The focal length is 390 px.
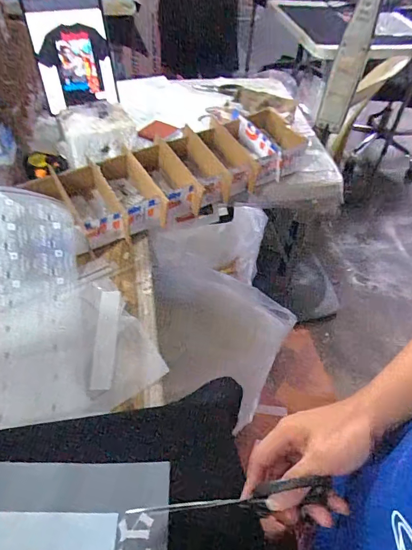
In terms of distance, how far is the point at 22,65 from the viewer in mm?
1009

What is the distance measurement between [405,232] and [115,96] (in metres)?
1.81

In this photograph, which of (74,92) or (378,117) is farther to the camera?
(378,117)

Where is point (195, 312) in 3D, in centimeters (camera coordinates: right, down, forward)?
(-3.2, 11.6, 120.2)

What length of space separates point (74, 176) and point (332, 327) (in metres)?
1.23

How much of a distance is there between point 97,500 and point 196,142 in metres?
0.75

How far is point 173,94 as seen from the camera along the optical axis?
1292 mm

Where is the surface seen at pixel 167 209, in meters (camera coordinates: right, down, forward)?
(-0.081, -0.137, 0.818)

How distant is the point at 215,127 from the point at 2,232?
1.754 feet

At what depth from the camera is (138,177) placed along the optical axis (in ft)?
2.73

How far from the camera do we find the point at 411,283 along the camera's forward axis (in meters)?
1.91

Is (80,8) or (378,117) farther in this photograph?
(378,117)

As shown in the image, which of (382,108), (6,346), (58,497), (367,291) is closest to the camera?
(58,497)

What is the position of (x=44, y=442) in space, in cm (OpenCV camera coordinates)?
(-17.4, 18.0, 42.0)

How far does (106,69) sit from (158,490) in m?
0.91

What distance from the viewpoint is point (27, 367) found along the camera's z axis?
607 mm

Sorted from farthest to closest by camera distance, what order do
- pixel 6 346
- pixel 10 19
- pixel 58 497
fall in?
pixel 10 19, pixel 6 346, pixel 58 497

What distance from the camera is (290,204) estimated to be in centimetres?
99.6

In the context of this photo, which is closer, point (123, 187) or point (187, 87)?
point (123, 187)

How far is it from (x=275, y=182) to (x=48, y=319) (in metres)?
0.59

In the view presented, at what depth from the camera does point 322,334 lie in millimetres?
1618

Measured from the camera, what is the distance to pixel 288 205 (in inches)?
39.32

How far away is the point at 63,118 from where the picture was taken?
864 mm
